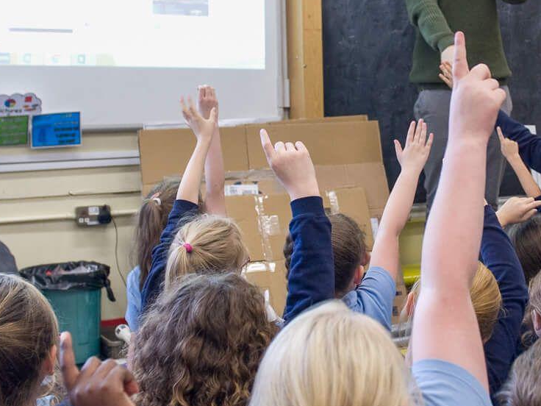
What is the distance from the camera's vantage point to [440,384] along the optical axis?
1248 mm

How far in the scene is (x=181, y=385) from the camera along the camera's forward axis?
4.98ft

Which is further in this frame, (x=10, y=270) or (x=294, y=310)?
(x=10, y=270)

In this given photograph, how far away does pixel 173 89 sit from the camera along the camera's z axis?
182 inches

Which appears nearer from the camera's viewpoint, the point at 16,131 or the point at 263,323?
the point at 263,323

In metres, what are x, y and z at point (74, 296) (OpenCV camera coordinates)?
(-0.75, 0.36, 4.20)

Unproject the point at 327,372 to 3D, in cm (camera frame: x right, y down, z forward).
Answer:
(6, 17, 106)

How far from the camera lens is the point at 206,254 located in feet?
6.73

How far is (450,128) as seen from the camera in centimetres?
146

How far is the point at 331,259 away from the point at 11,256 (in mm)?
2766

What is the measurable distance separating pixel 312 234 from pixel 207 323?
0.85 feet

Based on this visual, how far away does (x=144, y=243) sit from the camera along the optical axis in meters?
2.76

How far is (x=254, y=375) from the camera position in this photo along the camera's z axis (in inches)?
60.9

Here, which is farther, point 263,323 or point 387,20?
point 387,20

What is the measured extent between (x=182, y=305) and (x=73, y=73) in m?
3.09

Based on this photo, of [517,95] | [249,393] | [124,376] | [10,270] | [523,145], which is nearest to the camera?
[124,376]

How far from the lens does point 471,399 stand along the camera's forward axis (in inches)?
49.0

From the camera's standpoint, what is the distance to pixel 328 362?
106 cm

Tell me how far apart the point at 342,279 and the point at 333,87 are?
278cm

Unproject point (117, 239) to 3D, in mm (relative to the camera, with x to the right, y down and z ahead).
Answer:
(-642, 156, 4601)

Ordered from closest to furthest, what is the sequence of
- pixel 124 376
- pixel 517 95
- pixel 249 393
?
1. pixel 124 376
2. pixel 249 393
3. pixel 517 95

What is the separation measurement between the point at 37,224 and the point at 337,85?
4.70ft

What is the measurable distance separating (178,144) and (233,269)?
2.52m
